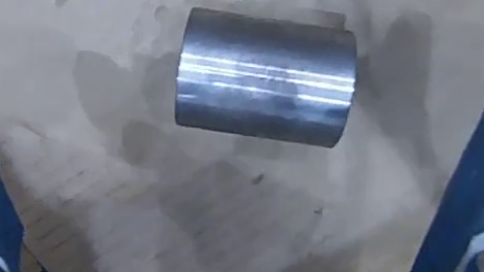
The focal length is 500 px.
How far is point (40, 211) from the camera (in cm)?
19.3
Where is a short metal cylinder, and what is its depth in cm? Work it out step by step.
Pixel: (265, 78)
Endpoints: (178, 64), (356, 89)
Span in pixels = √((356 − 178)² + (89 − 64)²) = 180 px
Real span ≈ 4.7 cm
Depth = focal length × real span ÷ span in pixels = 500 × 4.7 ÷ 180 = 13.1 cm
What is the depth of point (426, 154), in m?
0.184
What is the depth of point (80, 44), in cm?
17.7
